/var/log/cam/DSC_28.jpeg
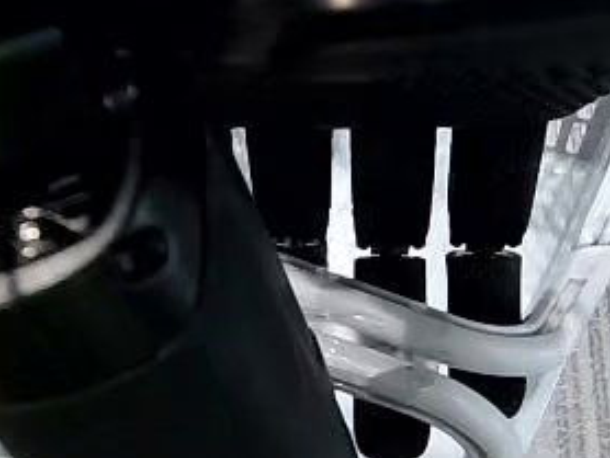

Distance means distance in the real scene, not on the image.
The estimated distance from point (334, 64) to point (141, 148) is 0.021 m.
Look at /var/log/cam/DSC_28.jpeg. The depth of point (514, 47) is 0.069 m.
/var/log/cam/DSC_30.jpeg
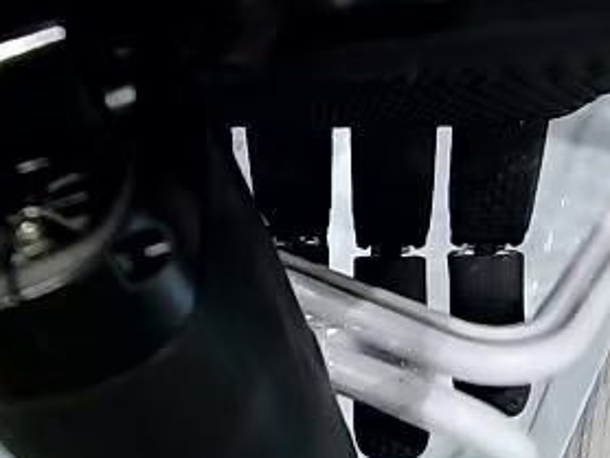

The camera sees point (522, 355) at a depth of 0.108 m.
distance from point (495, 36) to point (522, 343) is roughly 0.064 m
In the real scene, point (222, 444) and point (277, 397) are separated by 0.007 m, point to point.
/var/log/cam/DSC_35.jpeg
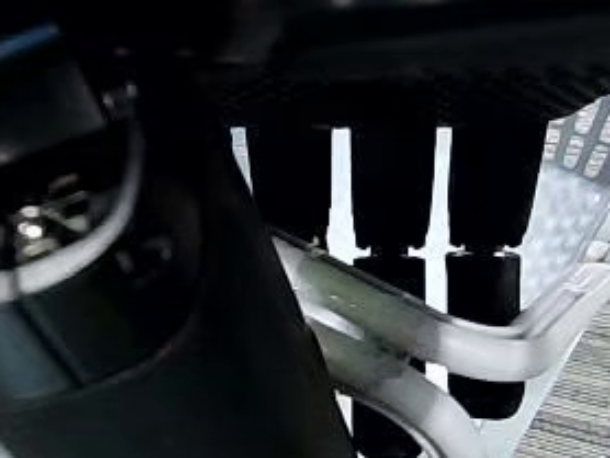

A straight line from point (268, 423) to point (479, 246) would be 0.068 m long.
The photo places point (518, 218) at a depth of 0.119 m.
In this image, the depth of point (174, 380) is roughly 0.060 m.
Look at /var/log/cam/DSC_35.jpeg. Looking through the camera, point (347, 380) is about 0.097 m away.
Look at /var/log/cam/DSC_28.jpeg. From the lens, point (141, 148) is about 0.058 m away.
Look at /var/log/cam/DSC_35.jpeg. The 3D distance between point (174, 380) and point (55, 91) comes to 0.026 m.
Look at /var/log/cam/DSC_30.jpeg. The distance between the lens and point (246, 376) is 0.063 m.
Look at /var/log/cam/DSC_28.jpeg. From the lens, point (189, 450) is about 0.062 m away.
